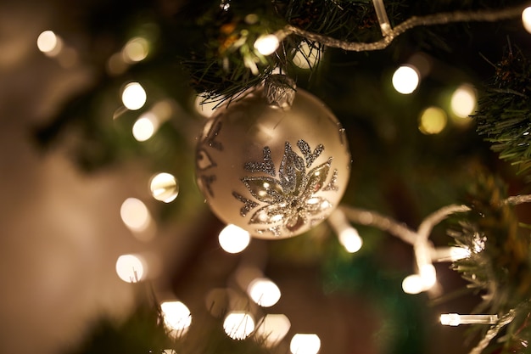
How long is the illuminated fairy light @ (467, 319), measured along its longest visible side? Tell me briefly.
Taking its longest dimension, the illuminated fairy light @ (467, 319) measures about 25 millimeters.

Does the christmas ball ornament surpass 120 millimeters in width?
No.

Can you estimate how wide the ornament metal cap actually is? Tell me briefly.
Width-wise, the ornament metal cap comes in at 15 millimeters.

